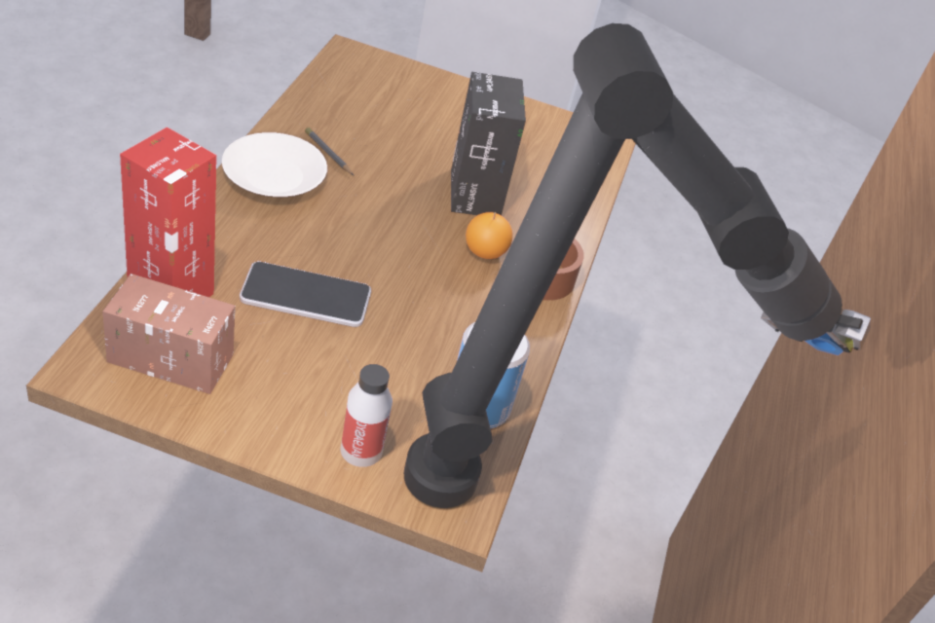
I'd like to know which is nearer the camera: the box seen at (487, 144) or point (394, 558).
The box seen at (487, 144)
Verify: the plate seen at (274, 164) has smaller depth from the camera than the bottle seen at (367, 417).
No
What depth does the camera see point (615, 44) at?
0.801 m
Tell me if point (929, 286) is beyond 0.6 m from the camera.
Yes
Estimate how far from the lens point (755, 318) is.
2.901 m
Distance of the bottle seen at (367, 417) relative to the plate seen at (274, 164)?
0.525 m
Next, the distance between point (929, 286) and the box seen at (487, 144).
0.566 m
